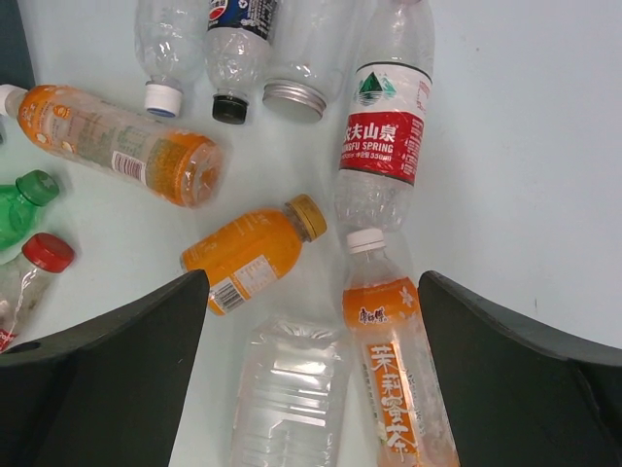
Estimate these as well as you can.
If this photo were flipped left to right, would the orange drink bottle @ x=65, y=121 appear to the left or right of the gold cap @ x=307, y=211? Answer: Right
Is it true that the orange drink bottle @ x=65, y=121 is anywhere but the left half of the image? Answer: No
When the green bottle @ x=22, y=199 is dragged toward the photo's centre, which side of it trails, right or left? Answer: Left
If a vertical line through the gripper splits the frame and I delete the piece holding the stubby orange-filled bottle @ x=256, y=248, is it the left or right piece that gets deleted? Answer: Left
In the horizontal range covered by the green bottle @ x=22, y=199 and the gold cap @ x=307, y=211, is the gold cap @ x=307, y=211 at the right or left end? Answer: Right
